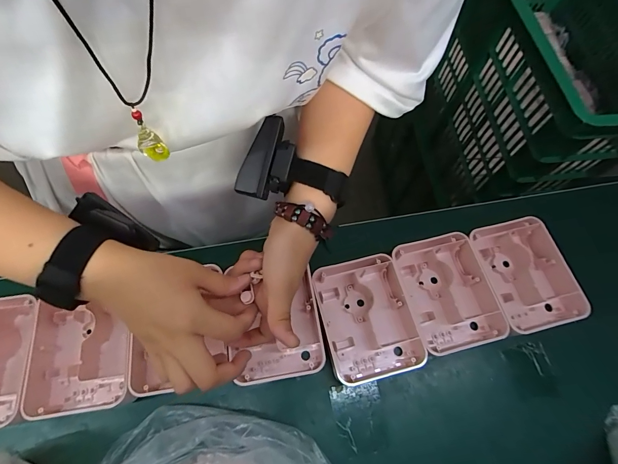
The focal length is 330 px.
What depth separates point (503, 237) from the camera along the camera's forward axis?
0.426m

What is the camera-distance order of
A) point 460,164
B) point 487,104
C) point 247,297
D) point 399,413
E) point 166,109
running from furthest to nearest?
point 460,164 > point 487,104 > point 399,413 > point 247,297 > point 166,109

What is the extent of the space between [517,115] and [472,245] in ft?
0.993

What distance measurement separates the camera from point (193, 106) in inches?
8.83

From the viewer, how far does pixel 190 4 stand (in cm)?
16.6

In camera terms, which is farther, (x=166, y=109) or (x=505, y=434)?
(x=505, y=434)

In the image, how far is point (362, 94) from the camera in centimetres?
28.3

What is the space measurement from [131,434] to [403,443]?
28.1cm

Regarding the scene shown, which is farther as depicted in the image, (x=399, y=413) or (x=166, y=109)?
(x=399, y=413)

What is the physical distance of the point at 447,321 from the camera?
395 mm

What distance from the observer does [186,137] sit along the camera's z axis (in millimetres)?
246

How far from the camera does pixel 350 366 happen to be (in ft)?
1.228

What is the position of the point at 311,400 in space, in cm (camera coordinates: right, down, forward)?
(0.3, 18.6, 36.5)

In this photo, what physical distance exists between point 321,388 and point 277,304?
16.5cm

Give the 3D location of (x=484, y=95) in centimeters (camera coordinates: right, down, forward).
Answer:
(33.5, -26.1, 63.7)

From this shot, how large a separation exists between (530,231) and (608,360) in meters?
0.189

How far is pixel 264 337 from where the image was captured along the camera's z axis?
0.301 metres

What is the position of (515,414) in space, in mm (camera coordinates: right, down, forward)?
(224, 197, 361)

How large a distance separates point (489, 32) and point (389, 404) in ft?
2.124

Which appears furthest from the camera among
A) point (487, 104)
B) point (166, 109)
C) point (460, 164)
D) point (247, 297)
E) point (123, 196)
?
point (460, 164)

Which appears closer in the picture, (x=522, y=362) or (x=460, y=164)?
(x=522, y=362)

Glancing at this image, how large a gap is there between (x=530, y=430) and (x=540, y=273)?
18.4cm

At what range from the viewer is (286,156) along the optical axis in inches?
10.93
